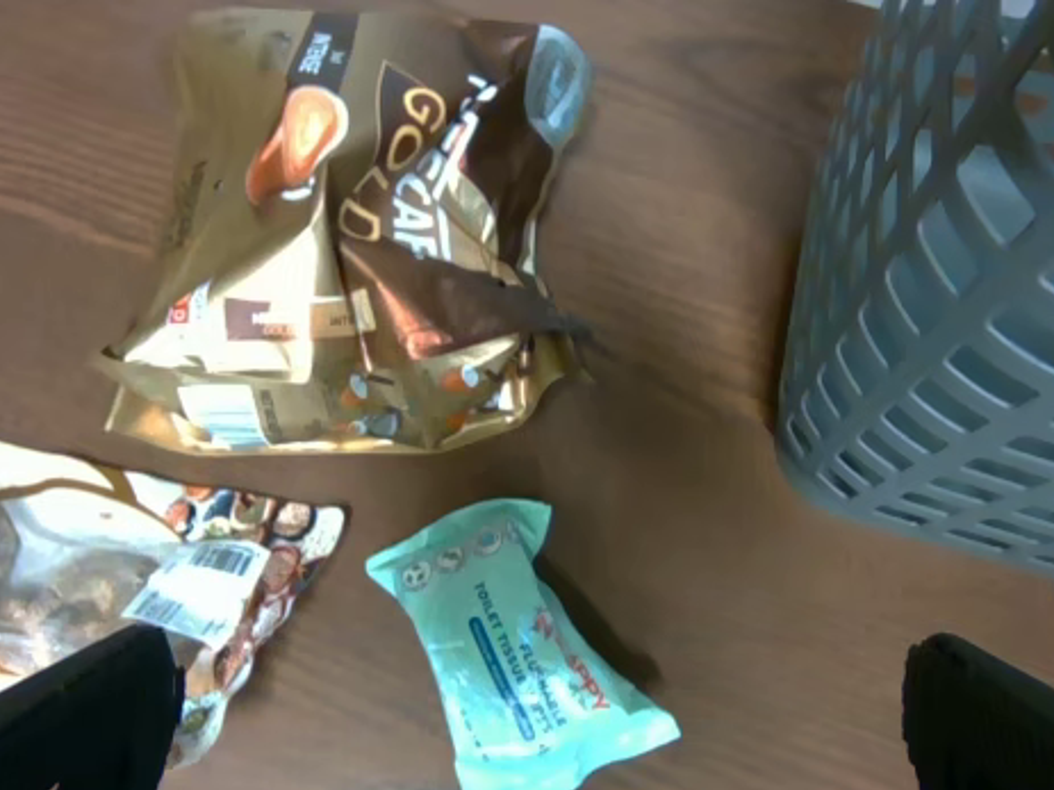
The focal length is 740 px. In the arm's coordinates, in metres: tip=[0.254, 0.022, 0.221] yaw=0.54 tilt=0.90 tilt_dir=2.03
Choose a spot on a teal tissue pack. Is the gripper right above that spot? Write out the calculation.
Teal tissue pack: at (517, 661)
Spot straight below the gripper: (487, 728)
Error right in the image ≈ 0.010 m
Error up in the image ≈ 0.022 m
Image right, in the arm's axes = (cos(yaw), sin(yaw)) = (cos(0.54), sin(0.54)) = (0.858, 0.514)
Image up, in the arm's axes = (-sin(yaw), cos(yaw)) = (-0.514, 0.858)
Move = error right × image right + error up × image up = 0.010 × (0.858, 0.514) + 0.022 × (-0.514, 0.858) = (-0.003, 0.024) m
Goal = tip + move = (0.254, 0.022) + (-0.003, 0.024) = (0.251, 0.046) m
Length of the move = √((-0.003)² + 0.024²) = 0.024 m
Lined up (within 0.02 m)? 0.024 ≥ 0.02, so no
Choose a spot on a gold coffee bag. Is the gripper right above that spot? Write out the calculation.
Gold coffee bag: at (356, 228)
Spot straight below the gripper: (487, 728)
Error right in the image ≈ -0.062 m
Error up in the image ≈ 0.188 m
Image right, in the arm's axes = (cos(yaw), sin(yaw)) = (cos(0.54), sin(0.54)) = (0.858, 0.514)
Image up, in the arm's axes = (-sin(yaw), cos(yaw)) = (-0.514, 0.858)
Move = error right × image right + error up × image up = -0.062 × (0.858, 0.514) + 0.188 × (-0.514, 0.858) = (-0.150, 0.129) m
Goal = tip + move = (0.254, 0.022) + (-0.150, 0.129) = (0.104, 0.151) m
Length of the move = √((-0.150)² + 0.129²) = 0.198 m
Lined up (within 0.02 m)? 0.198 ≥ 0.02, so no
